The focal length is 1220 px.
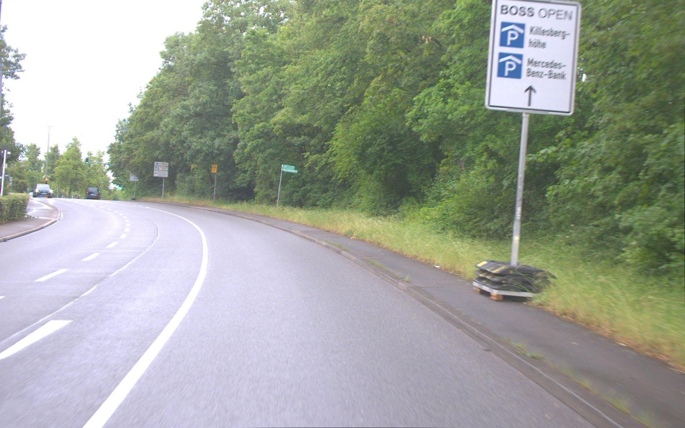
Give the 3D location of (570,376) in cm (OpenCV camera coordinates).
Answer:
(183, 132, 970)

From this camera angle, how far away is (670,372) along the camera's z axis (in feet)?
33.7

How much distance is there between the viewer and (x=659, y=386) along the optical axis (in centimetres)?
947

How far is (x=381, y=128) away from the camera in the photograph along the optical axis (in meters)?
46.9

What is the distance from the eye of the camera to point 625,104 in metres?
23.7

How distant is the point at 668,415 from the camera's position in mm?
8206

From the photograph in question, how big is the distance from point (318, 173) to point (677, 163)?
52634 millimetres

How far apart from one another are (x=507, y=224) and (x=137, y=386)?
2243 cm

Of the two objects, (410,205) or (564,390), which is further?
(410,205)

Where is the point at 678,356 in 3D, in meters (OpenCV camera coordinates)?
(3.03, 1.31, 10.95)

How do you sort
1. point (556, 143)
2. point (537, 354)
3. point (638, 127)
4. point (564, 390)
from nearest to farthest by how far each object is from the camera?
point (564, 390) → point (537, 354) → point (638, 127) → point (556, 143)

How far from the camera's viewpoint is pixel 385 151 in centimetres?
4596

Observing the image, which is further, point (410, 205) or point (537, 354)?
point (410, 205)

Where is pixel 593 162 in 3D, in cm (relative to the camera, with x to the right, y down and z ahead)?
(487, -91, 2356)

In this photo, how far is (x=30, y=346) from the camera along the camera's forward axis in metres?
11.8

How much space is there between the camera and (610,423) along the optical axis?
7915mm

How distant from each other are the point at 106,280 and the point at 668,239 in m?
9.07

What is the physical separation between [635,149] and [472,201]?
12.4m

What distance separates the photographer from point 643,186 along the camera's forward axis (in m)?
21.5

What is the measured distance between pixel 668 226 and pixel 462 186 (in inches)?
786

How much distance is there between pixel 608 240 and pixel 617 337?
450 inches

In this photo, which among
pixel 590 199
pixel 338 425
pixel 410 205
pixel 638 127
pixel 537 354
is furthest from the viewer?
pixel 410 205

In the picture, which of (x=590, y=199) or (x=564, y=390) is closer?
(x=564, y=390)
